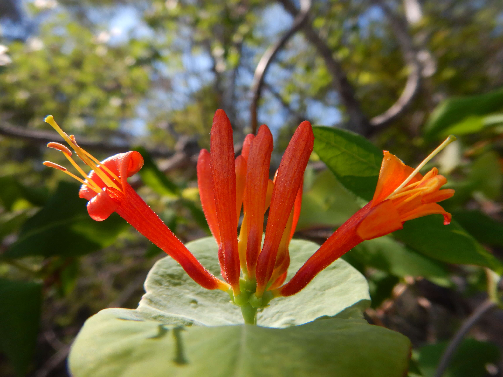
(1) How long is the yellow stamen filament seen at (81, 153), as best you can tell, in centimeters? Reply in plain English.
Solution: Around 1.4 centimeters, longest side.
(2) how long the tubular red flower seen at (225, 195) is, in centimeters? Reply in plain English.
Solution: Roughly 2.5 centimeters at its longest.
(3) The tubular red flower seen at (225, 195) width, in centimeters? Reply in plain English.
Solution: Around 0.3 centimeters, I'd say.
